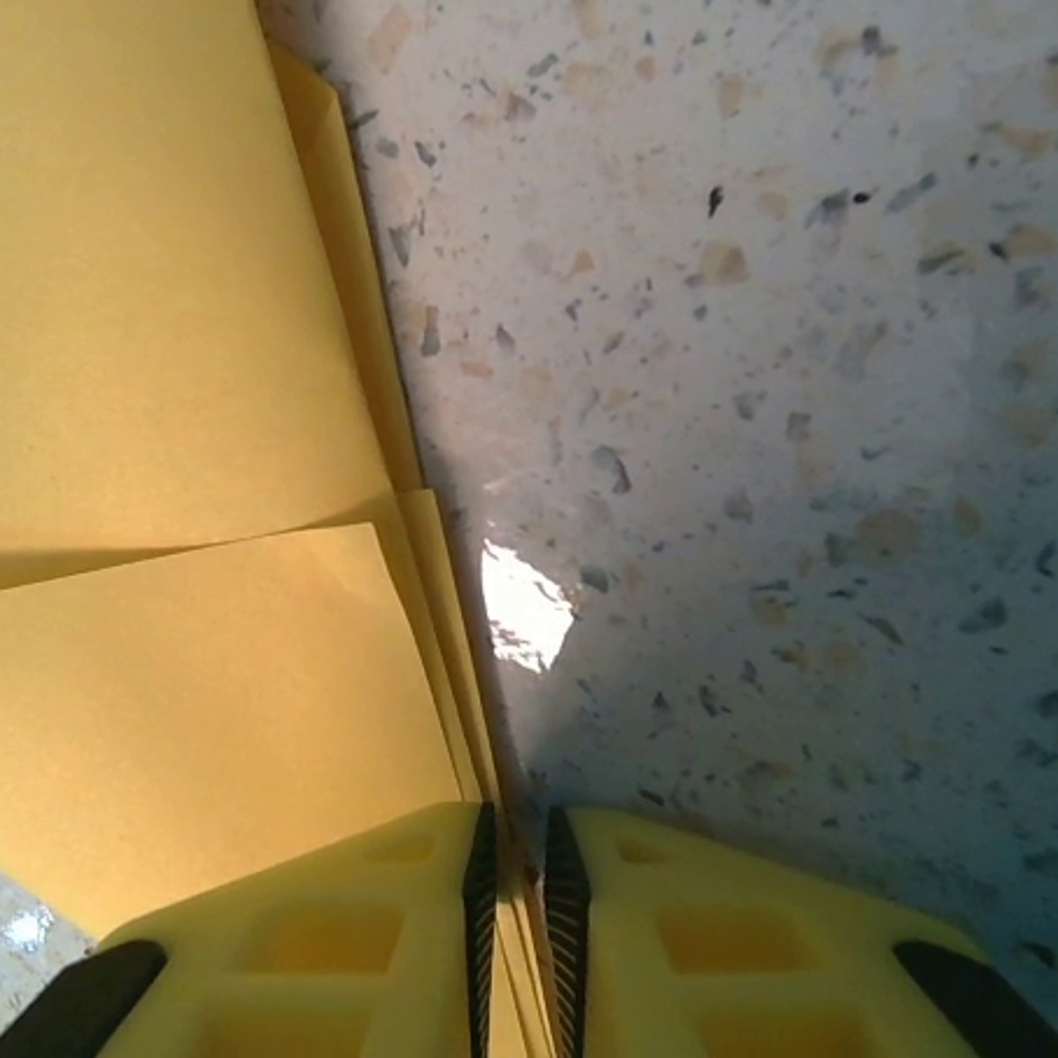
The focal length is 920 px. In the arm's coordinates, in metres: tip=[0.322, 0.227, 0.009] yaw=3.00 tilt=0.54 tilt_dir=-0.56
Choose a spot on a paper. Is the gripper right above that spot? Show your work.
Paper: pixel (43, 290)
Spot straight below the gripper: (534, 836)
Error right in the image ≈ -0.049 m
Error up in the image ≈ 0.056 m
Image right, in the arm's axes = (cos(yaw), sin(yaw)) = (cos(3.00), sin(3.00)) = (-0.990, 0.141)
Image up, in the arm's axes = (-sin(yaw), cos(yaw)) = (-0.141, -0.990)
Move = error right × image right + error up × image up = -0.049 × (-0.990, 0.141) + 0.056 × (-0.141, -0.990) = (0.041, -0.062) m
New position = tip + move = (0.322, 0.227) + (0.041, -0.062) = (0.363, 0.165) m
Length of the move = √(0.041² + (-0.062)²) = 0.074 m
Lined up (within 0.02 m)? 0.074 ≥ 0.02, so no
